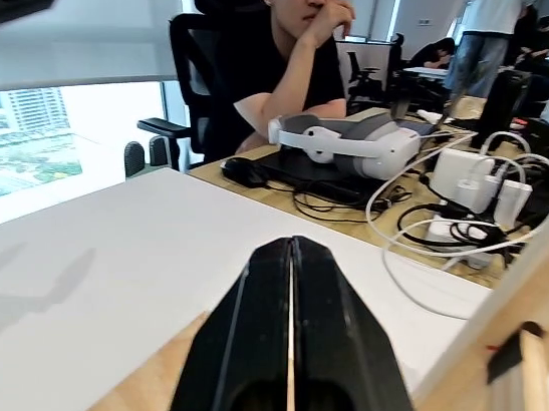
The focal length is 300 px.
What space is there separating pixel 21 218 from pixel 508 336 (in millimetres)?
538

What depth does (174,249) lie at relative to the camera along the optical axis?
38.3cm

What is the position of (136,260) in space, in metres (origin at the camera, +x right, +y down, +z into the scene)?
(-0.160, 0.065, 0.363)

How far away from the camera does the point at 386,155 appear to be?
1.639 feet

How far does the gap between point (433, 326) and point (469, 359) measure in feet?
0.65

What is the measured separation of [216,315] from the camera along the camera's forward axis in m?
0.07

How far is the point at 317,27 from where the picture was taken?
2.383 feet

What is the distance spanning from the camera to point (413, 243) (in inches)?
16.69

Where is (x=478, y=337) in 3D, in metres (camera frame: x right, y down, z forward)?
(0.081, 0.052, 0.113)

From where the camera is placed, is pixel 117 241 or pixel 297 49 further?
pixel 297 49

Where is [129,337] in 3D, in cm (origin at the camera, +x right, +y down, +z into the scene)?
(-12.7, 11.7, 27.0)

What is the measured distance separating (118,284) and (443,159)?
499 millimetres

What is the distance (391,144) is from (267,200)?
0.23 m

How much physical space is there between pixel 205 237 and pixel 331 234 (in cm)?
17.4

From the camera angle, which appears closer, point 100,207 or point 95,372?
point 95,372

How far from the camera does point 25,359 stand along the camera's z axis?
0.812 ft

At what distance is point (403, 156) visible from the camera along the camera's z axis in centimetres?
51.4

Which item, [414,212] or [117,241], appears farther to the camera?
[414,212]

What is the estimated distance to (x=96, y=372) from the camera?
24.1 cm

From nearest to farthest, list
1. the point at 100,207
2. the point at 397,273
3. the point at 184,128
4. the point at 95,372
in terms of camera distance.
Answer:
the point at 95,372 → the point at 397,273 → the point at 100,207 → the point at 184,128

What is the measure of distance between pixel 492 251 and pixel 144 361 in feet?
1.34

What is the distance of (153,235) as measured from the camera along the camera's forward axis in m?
0.41

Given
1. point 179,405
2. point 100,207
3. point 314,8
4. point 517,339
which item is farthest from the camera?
point 314,8
